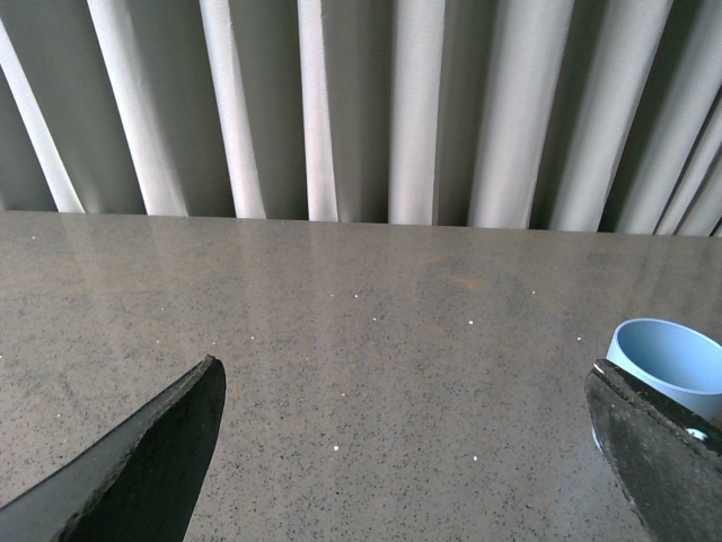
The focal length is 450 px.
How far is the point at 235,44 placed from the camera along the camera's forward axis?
22.32 inches

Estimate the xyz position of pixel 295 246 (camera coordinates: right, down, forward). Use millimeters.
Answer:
(-97, -45, 669)

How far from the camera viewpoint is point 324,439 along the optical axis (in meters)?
0.369

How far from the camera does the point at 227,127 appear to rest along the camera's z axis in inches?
25.24

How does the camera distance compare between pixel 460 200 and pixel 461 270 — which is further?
pixel 460 200

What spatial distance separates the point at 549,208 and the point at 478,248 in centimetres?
16.1

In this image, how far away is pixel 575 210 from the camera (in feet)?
2.279

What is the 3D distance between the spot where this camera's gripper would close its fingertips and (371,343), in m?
0.375

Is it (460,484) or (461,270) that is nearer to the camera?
(460,484)

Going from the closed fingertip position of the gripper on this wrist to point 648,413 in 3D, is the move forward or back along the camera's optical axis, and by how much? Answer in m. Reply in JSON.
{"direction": "back", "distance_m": 0.022}

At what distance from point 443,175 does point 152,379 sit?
0.489 m

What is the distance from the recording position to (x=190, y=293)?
1.822 ft

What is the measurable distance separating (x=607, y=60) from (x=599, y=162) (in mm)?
135

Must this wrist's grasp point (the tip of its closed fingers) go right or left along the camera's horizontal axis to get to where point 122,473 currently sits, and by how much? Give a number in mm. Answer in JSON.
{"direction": "left", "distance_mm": 44}

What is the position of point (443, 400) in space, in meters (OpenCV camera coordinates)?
(0.076, 0.112, 0.408)

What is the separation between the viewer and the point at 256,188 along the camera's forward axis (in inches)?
27.29

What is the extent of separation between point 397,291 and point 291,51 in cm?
35.6

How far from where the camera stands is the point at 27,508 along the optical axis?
5.9 cm

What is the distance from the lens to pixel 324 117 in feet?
1.995

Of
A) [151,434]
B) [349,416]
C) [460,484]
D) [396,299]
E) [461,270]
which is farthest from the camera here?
[461,270]

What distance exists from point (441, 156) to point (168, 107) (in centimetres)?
39.9

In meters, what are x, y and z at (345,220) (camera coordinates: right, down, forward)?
(-0.023, -0.089, 0.718)

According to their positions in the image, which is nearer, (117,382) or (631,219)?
(117,382)

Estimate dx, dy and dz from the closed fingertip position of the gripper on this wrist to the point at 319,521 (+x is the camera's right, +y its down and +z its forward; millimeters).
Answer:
(-37, 149, 210)

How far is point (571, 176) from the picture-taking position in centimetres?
67.3

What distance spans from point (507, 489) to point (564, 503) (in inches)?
1.60

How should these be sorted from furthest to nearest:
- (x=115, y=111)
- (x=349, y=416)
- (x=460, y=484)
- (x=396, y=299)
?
1. (x=115, y=111)
2. (x=396, y=299)
3. (x=349, y=416)
4. (x=460, y=484)
